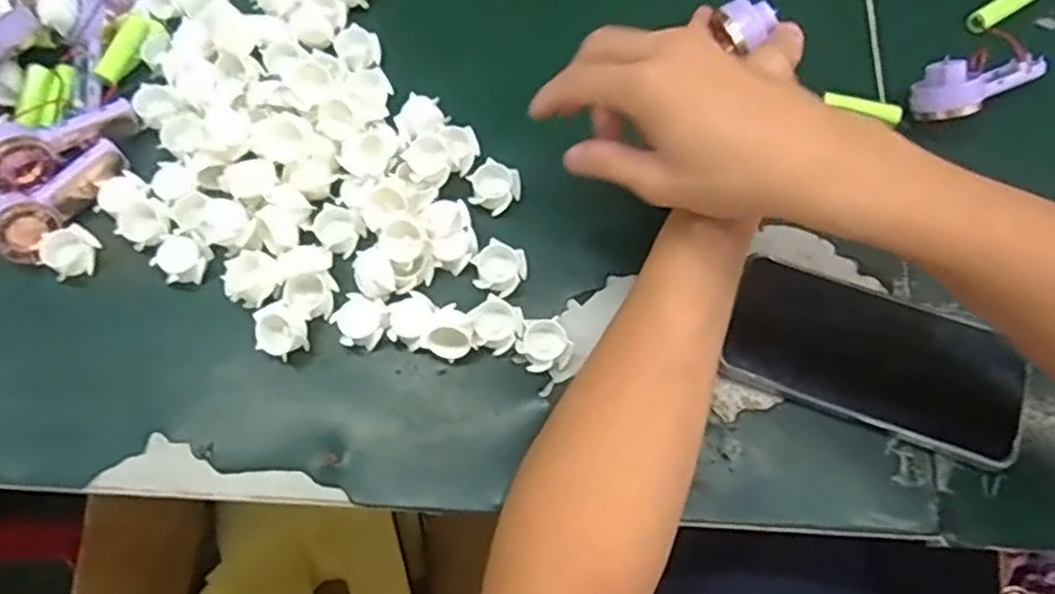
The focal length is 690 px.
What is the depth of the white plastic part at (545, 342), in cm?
40.2
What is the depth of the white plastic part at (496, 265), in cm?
41.4
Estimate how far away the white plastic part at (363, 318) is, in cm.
40.8
